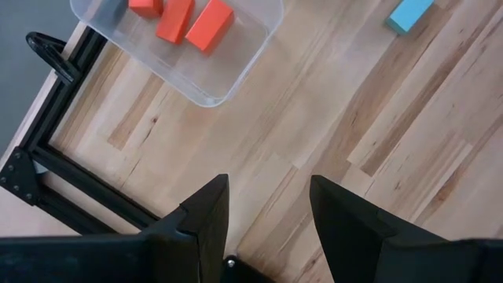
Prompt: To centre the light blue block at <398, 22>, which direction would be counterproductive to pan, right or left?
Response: left

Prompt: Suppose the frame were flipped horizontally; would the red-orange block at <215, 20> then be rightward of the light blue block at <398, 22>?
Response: yes

